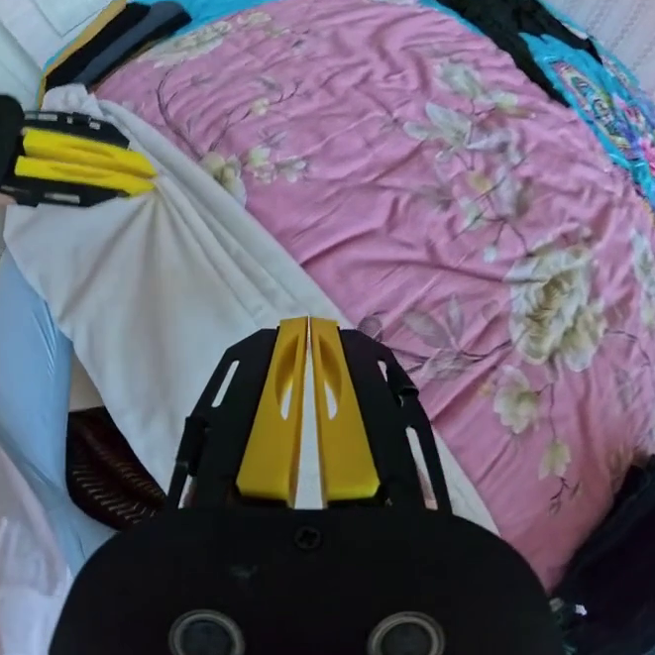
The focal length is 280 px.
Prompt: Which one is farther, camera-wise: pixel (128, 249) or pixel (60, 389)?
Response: pixel (60, 389)

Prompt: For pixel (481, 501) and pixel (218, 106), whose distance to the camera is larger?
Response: pixel (218, 106)

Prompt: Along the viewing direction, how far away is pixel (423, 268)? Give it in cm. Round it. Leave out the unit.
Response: 27

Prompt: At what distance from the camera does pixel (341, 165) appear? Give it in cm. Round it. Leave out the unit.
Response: 28

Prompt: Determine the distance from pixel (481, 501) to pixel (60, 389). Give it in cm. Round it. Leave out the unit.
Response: 58

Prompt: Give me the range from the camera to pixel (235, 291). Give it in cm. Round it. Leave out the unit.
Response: 25

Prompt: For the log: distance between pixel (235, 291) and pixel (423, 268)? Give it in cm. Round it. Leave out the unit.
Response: 18

